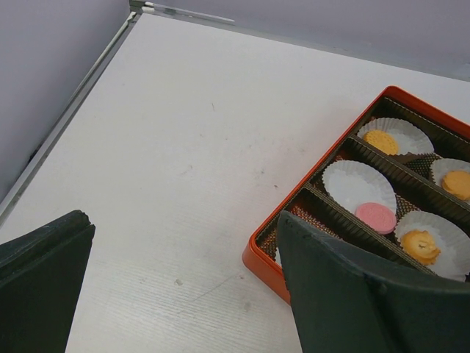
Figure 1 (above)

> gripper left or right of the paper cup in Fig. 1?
left
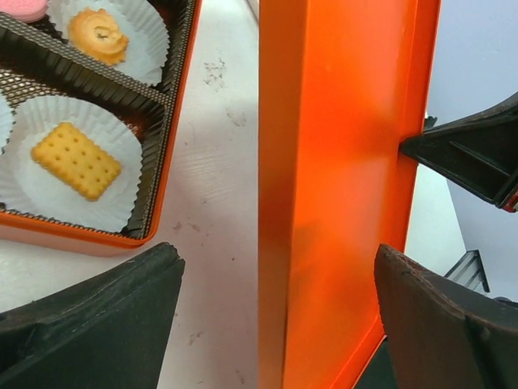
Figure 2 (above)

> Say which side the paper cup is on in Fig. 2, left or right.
left
